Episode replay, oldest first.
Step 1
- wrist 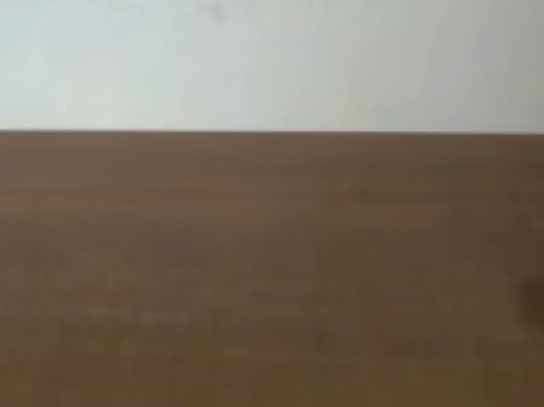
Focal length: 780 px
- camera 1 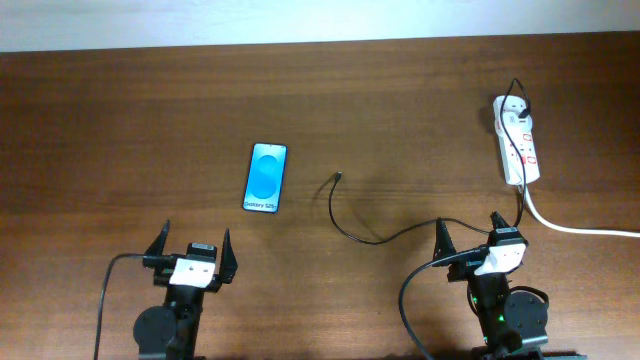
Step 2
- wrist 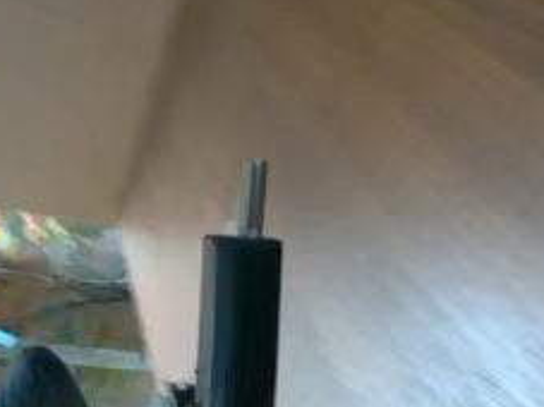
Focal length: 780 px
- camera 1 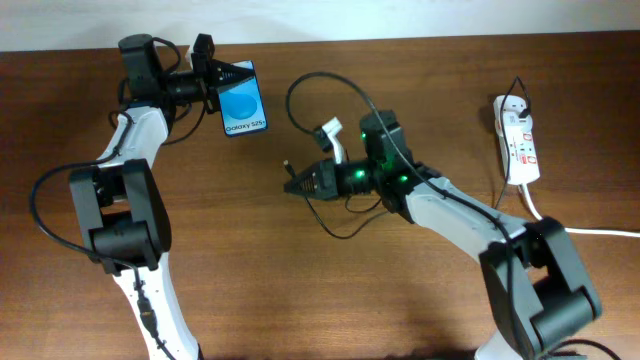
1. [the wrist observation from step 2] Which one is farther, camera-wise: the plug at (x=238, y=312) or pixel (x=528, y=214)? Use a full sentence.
When the plug at (x=238, y=312) and pixel (x=528, y=214) are compared by camera distance, the farther is pixel (x=528, y=214).
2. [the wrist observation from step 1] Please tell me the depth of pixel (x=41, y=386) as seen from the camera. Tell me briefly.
Pixel (x=41, y=386) is at a depth of 0.363 m.
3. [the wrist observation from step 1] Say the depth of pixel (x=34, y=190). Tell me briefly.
The distance between the lens and pixel (x=34, y=190) is 0.546 m.
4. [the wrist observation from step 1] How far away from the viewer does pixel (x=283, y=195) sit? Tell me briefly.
Looking through the camera, pixel (x=283, y=195) is about 0.533 m away.
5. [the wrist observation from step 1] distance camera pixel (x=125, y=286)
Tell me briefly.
The camera sees pixel (x=125, y=286) at a depth of 0.439 m.
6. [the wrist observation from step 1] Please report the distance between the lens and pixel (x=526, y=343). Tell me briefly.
The range from the camera to pixel (x=526, y=343) is 0.390 m.
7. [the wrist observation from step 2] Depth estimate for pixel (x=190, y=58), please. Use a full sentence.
From where the picture was taken, pixel (x=190, y=58) is about 0.715 m away.
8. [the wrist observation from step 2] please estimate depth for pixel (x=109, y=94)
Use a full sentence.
Relative to the camera, pixel (x=109, y=94) sits at a depth of 0.806 m.
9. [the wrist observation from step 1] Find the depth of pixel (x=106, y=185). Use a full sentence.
From where the picture was taken, pixel (x=106, y=185) is about 0.552 m away.
